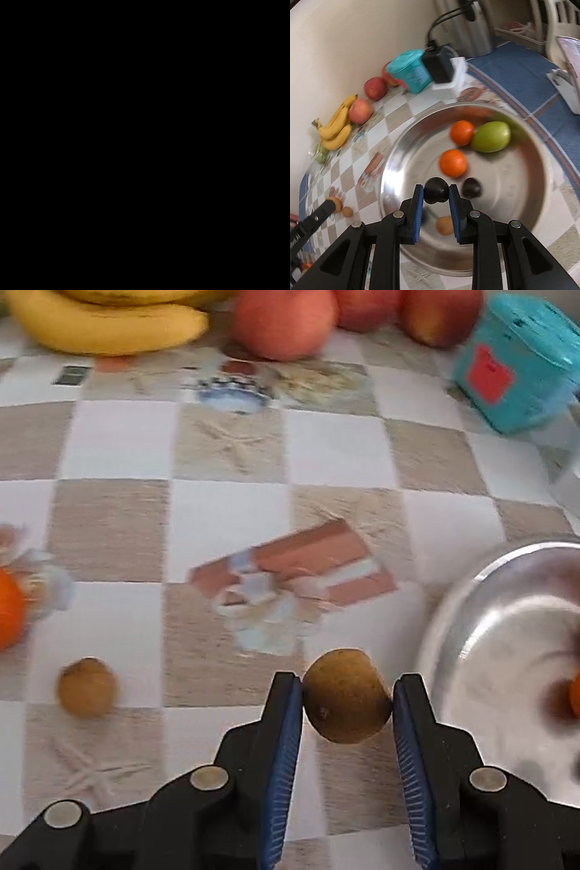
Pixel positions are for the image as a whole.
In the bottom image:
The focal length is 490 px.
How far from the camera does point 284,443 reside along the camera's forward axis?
0.927 ft

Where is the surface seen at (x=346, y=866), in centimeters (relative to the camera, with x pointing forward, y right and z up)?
(18.3, 2.1, -12.4)

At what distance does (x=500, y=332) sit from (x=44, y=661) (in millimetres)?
339

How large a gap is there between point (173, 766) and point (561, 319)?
375 millimetres

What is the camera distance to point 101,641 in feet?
0.699

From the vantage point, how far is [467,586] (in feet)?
0.718

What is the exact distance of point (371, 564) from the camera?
0.254 meters

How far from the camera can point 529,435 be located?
1.099ft

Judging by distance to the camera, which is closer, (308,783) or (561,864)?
(561,864)

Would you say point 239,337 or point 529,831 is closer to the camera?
point 529,831

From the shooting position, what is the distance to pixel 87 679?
184 millimetres

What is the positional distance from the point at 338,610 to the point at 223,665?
0.063 metres

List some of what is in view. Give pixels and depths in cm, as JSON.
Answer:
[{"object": "small brown fruit", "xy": [85, 689], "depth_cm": 18.2}, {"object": "metal bowl", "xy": [461, 626], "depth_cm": 22.6}]

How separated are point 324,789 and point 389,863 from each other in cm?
4.6

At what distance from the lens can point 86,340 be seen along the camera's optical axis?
0.918 feet

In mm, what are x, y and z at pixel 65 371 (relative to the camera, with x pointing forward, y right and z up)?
(285, -157, 139)

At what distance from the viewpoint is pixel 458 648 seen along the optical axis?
23.1 cm

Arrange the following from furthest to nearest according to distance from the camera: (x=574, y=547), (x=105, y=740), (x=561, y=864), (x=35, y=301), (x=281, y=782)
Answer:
(x=35, y=301) → (x=574, y=547) → (x=105, y=740) → (x=281, y=782) → (x=561, y=864)
